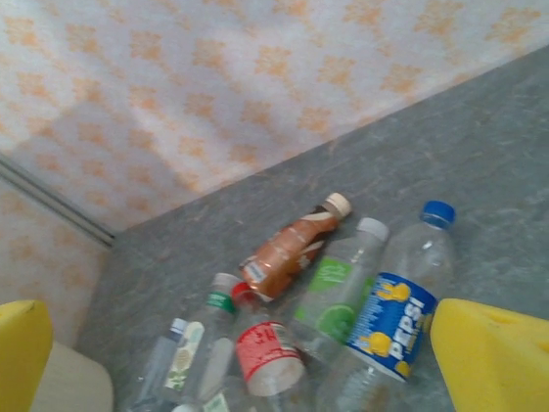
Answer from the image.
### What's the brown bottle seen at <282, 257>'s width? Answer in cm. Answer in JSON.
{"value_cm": 5.3}

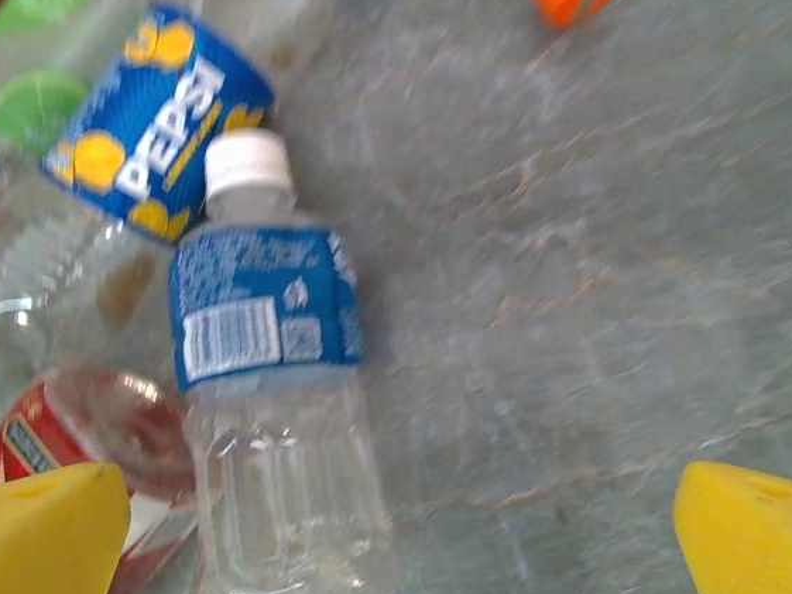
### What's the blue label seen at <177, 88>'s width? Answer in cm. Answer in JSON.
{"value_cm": 4.4}

